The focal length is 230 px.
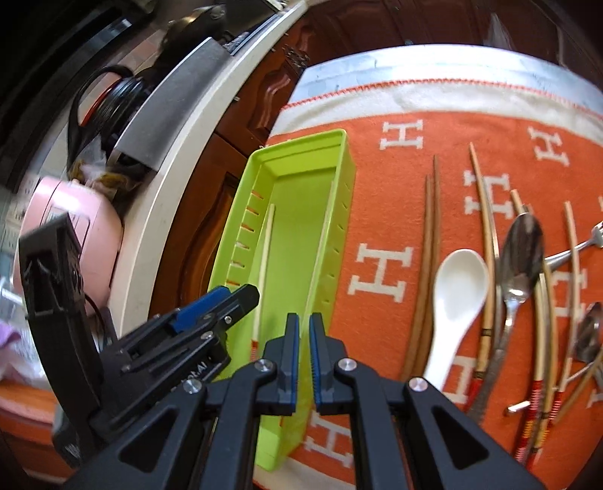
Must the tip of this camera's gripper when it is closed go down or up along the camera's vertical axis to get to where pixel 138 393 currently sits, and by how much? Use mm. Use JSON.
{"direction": "down", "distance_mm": 20}

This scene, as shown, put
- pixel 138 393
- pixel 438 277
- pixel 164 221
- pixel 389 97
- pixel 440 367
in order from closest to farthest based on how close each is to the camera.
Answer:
1. pixel 138 393
2. pixel 440 367
3. pixel 438 277
4. pixel 389 97
5. pixel 164 221

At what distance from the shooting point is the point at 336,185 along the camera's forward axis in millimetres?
165

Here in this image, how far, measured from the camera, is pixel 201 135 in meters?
0.293

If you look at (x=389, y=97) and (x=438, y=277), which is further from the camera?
(x=389, y=97)

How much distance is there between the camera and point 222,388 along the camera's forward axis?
7.1 cm

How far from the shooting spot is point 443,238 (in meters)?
0.156

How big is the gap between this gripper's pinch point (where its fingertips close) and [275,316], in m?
0.090

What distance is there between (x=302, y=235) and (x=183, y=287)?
220mm

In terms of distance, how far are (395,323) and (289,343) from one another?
0.329ft

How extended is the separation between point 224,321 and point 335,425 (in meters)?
0.126

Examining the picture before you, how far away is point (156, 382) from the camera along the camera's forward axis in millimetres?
72

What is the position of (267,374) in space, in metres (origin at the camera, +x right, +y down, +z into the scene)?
(-0.012, 0.041, 0.075)

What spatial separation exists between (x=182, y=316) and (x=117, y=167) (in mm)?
330

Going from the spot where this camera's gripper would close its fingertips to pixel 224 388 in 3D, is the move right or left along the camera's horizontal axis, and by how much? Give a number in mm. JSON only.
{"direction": "left", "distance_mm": 29}

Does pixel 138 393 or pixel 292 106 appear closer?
pixel 138 393

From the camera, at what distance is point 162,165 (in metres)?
0.292

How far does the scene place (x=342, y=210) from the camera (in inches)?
7.25

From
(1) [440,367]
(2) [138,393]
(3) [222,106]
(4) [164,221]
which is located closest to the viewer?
(2) [138,393]

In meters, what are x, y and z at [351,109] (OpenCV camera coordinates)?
(0.063, -0.192, 0.245)

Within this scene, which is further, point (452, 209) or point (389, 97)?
point (389, 97)

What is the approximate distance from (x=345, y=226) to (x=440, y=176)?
0.101 m

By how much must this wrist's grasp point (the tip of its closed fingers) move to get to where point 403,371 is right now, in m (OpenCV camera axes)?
(0.072, 0.045, 0.013)

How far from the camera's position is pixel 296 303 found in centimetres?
20.7

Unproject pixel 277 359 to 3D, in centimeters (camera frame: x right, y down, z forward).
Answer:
(-1.0, 4.0, 8.6)

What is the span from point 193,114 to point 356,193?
12.65 inches

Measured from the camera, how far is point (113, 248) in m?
0.290
